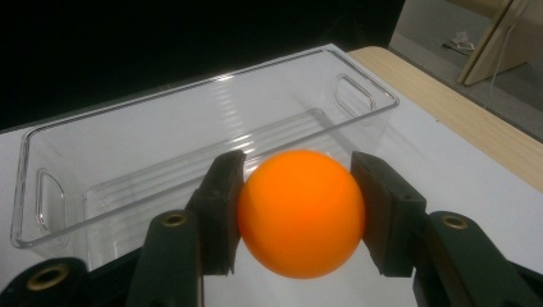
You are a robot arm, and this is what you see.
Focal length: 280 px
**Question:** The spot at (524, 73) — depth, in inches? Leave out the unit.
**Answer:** 61.8

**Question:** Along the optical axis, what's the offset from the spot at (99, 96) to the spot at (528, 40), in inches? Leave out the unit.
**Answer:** 11.7

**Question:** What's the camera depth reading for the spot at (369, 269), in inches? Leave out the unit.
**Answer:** 7.9

